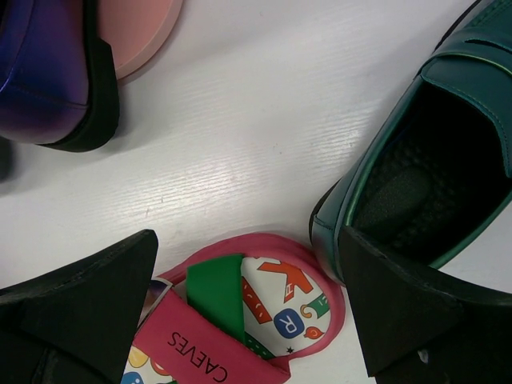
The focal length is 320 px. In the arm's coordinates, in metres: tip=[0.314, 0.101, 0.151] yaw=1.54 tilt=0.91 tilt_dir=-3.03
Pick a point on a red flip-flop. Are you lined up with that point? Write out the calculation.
Red flip-flop: pixel (264, 312)
Spot straight below the gripper: (277, 220)
Offset right in the picture ≈ -0.008 m
Offset up in the picture ≈ -0.069 m
Picture right, in the arm's axes = (cos(yaw), sin(yaw)) = (cos(1.54), sin(1.54)) = (0.031, 1.000)
Picture up, in the arm's axes = (-sin(yaw), cos(yaw)) = (-1.000, 0.031)
Move = offset right * picture right + offset up * picture up = -0.008 * (0.031, 1.000) + (-0.069) * (-1.000, 0.031) = (0.069, -0.010) m
Target = tip + move = (0.314, 0.101) + (0.069, -0.010) = (0.383, 0.091) m
Length of the move = sqrt(0.069^2 + (-0.010)^2) = 0.070 m
Lined up (within 0.02 m)? 0.070 >= 0.02, so no
